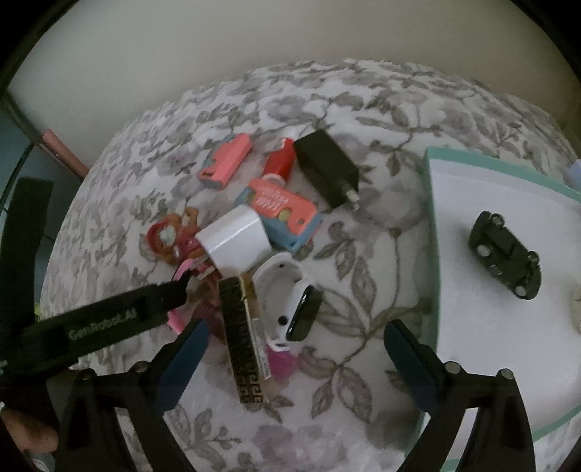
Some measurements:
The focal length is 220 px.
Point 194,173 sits 242 millimeters from the camera.
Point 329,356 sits 135 millimeters from the camera.
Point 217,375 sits 147 millimeters from the camera.
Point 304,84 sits 264 millimeters from the camera.
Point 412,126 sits 183 millimeters from the camera.
